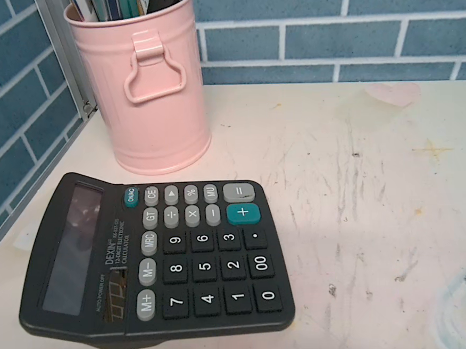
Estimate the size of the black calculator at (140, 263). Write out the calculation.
Physical size ≈ 14.9 cm
Edge pixels: (30, 258), (286, 270)
Size in pixels = √((286 − 30)² + (270 − 258)²) = 256 px
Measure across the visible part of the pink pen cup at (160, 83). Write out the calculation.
Physical size ≈ 8.2 cm
Edge pixels: (94, 92), (202, 78)
Size in pixels = √((202 − 94)² + (92 − 78)²) = 109 px
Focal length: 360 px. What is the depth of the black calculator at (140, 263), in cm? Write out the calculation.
Depth = focal length × physical size / size in pixels = 360 × 14.9 / 256 = 21.0 cm
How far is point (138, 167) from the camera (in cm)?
30.7
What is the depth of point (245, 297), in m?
0.197
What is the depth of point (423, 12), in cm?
33.5
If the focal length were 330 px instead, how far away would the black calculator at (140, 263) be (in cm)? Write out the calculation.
Depth = focal length × physical size / size in pixels = 330 × 14.9 / 256 = 19.2 cm
